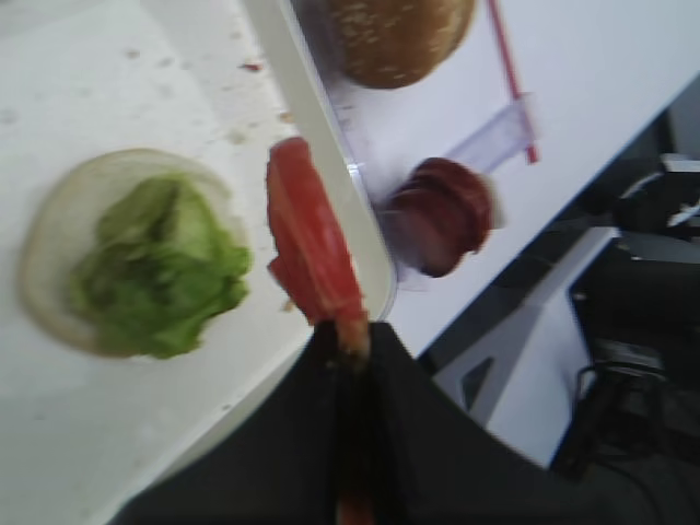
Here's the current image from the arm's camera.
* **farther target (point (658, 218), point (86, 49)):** point (658, 218)
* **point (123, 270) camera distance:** 21 cm
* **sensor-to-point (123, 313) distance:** 21 cm
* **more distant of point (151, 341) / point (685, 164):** point (685, 164)
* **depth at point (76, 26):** 22 cm
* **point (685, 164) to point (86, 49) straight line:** 98 cm
